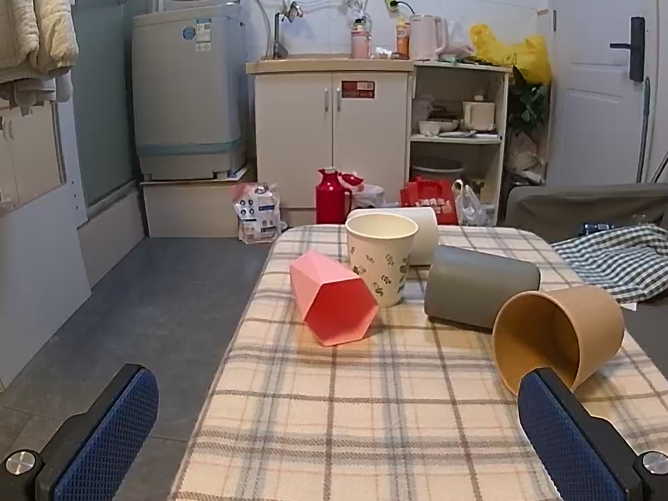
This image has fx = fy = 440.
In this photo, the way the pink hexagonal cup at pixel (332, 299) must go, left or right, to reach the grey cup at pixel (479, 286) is right.
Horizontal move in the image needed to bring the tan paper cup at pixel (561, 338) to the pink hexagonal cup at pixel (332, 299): left.
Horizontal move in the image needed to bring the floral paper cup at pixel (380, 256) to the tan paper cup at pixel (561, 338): right.
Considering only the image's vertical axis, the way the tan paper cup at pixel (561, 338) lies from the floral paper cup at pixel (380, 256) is down.
